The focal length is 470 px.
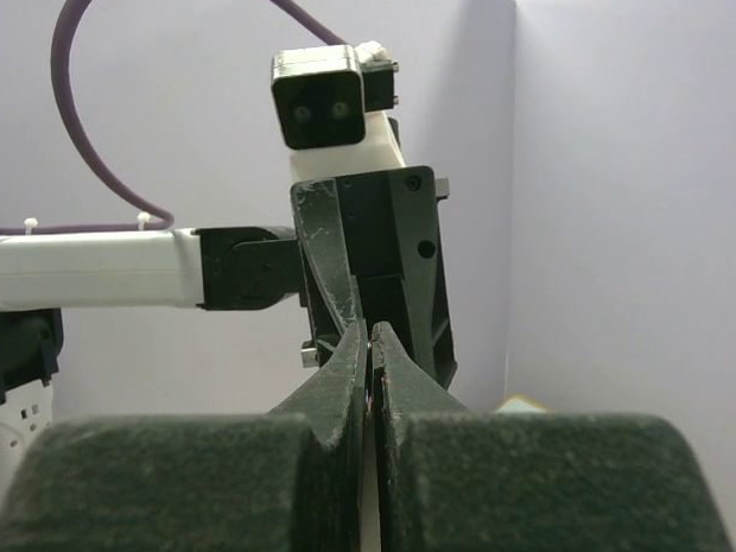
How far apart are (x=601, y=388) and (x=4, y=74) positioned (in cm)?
97.3

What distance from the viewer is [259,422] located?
0.113 ft

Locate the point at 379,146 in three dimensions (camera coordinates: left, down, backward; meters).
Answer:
(-0.006, -0.065, -0.235)

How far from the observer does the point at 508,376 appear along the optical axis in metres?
0.990

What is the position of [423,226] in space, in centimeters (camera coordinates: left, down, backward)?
(-2.5, -2.2, -20.9)

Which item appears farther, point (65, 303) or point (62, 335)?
point (62, 335)

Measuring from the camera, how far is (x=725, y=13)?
0.591 meters

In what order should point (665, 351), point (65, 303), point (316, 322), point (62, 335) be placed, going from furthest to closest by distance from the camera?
point (665, 351) > point (62, 335) > point (65, 303) > point (316, 322)

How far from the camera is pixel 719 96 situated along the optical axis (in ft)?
1.967

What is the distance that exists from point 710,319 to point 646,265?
11.8 centimetres

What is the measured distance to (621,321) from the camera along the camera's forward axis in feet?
2.431

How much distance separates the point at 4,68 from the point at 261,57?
1.062ft

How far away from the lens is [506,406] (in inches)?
34.77

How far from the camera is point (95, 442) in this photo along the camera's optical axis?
3.3 centimetres

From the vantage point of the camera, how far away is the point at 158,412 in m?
0.696

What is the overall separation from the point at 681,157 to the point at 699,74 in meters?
0.109

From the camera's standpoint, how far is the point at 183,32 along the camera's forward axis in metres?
0.654

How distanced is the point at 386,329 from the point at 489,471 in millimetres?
103

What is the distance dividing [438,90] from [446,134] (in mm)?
79

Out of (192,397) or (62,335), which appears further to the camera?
(192,397)

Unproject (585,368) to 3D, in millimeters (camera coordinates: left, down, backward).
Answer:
(-382, 162, -808)

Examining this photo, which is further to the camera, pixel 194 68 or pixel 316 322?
pixel 194 68

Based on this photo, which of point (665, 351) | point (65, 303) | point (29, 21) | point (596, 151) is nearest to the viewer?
point (65, 303)
